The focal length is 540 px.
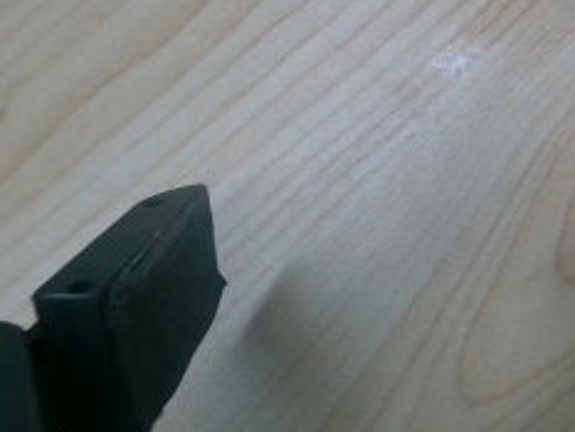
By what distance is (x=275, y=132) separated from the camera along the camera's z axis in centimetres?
13.1

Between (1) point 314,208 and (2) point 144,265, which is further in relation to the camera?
(1) point 314,208

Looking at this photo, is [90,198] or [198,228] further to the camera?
[90,198]

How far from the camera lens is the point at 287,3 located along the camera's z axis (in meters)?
0.14

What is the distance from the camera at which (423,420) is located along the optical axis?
10.1cm

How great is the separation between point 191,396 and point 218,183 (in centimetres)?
4.8

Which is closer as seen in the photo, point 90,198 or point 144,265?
point 144,265

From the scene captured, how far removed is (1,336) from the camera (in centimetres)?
7.3

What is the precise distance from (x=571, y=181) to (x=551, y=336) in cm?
3.3

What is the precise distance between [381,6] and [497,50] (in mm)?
32

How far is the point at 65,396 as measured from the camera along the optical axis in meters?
0.07

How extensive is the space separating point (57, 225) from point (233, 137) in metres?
0.05

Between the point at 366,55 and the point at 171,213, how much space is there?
6.7cm

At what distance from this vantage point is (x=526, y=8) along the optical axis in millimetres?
122

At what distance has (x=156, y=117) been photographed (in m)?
0.14

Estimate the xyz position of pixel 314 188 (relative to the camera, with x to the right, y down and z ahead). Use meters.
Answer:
(0.007, -0.006, 0.123)

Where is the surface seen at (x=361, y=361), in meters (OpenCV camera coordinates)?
(0.015, 0.030, 0.108)

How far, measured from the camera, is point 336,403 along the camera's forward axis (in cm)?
10.7

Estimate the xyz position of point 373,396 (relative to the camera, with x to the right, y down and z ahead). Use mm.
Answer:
(17, 36, 105)

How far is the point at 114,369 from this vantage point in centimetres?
7.2

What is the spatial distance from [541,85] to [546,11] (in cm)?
2.0

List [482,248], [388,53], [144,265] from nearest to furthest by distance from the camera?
[144,265], [482,248], [388,53]

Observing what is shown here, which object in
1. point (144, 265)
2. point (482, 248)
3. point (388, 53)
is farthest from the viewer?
point (388, 53)
